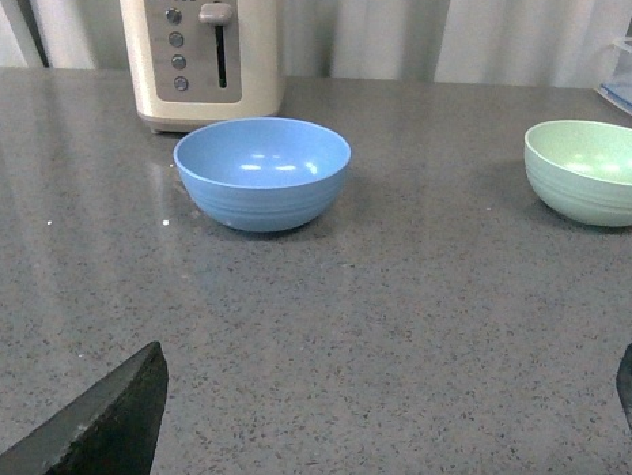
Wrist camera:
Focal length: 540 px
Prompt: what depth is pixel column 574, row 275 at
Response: 0.379 metres

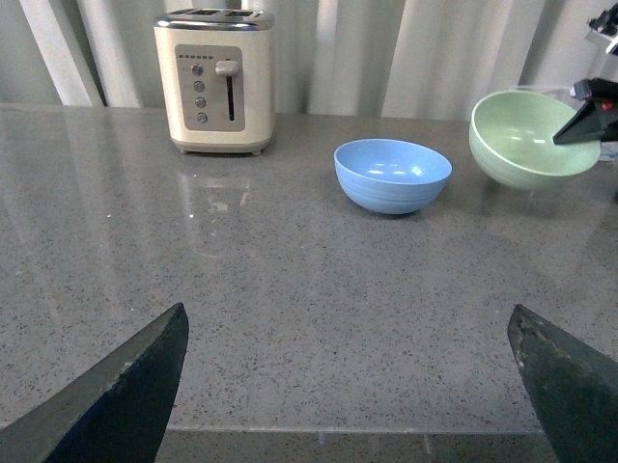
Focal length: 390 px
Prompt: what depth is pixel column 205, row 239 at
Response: 0.389 metres

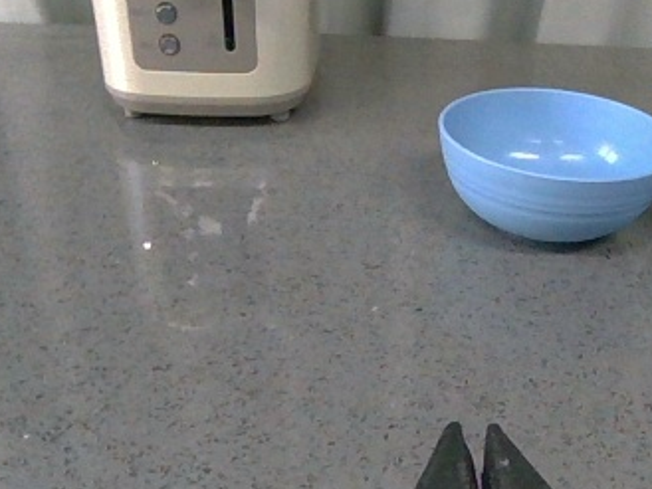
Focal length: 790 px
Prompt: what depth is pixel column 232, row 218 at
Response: 0.464 metres

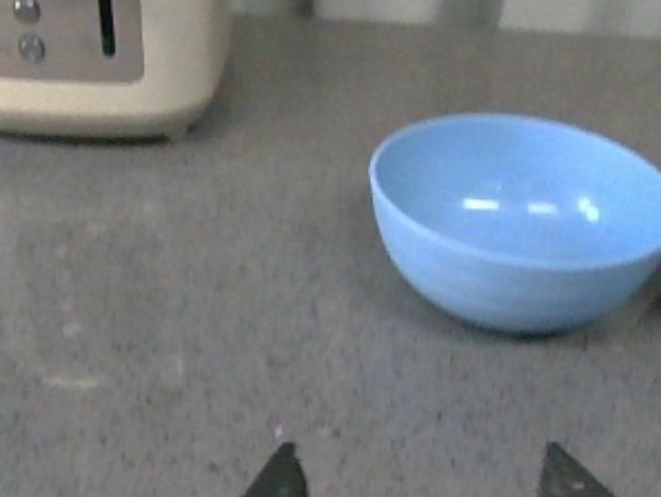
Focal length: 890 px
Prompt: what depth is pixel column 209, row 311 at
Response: 0.385 metres

